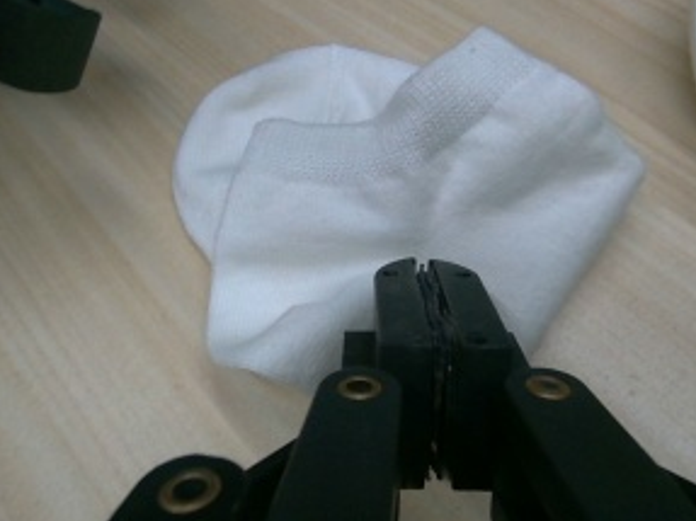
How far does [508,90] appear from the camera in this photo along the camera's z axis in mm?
92

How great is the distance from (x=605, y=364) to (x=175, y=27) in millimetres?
156

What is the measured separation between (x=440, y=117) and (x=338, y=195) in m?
0.03

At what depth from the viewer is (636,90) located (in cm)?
14.0

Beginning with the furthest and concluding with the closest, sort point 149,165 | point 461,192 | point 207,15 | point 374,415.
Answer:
point 207,15
point 149,165
point 461,192
point 374,415

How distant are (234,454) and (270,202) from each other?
5.3cm

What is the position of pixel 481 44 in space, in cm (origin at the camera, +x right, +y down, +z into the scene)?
(2.3, -3.8, 9.1)

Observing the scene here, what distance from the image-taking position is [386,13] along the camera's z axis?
16.2 centimetres

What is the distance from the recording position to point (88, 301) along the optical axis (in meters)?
0.13

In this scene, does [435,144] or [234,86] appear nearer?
[435,144]

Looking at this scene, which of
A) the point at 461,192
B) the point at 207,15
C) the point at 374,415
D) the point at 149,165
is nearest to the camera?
the point at 374,415

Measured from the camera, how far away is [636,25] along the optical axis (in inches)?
5.91

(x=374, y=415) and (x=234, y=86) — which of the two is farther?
(x=234, y=86)

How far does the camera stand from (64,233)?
0.455 ft

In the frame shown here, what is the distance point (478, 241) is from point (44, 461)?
0.10m

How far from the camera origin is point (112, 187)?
0.14 meters

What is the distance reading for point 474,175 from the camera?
10.4cm

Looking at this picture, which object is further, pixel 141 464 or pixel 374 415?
pixel 141 464

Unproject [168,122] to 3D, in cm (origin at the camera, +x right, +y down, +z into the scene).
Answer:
(-5.0, -3.9, 15.2)

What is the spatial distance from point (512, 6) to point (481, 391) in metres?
0.13

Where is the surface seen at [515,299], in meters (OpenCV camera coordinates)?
(0.030, 0.007, 0.094)

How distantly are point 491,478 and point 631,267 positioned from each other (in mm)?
70

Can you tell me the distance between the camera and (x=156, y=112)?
154 mm
